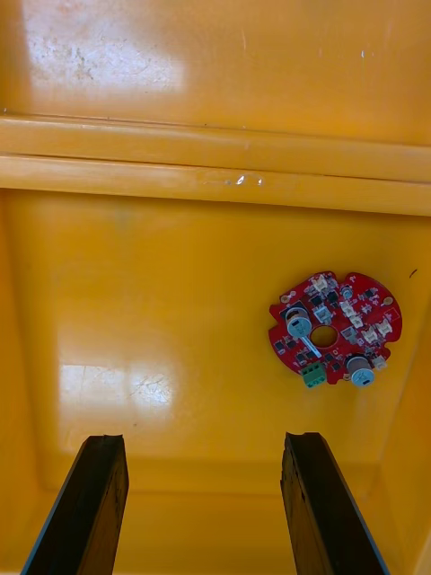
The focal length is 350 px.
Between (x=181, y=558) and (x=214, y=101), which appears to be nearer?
(x=214, y=101)

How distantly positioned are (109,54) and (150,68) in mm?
24

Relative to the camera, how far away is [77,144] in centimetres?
15.6

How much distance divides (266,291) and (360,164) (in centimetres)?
11.2

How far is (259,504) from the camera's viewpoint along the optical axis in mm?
315

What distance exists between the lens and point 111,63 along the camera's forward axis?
200 mm

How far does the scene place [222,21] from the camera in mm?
194

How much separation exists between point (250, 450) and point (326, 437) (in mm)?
65

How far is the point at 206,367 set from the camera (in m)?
0.27

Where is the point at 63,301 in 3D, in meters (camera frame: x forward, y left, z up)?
(0.250, 0.102, -0.016)

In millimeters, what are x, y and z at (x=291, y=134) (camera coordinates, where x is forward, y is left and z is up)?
(214, -51, 88)

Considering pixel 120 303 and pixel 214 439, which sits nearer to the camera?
pixel 120 303

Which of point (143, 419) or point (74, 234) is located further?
point (143, 419)

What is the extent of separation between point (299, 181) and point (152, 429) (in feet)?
0.76

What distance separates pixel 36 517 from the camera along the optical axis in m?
0.30

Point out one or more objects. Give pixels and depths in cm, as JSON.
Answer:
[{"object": "red circuit board", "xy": [334, 327], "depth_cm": 25.3}]

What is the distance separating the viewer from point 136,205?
0.743 ft

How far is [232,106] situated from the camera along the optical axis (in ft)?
0.69
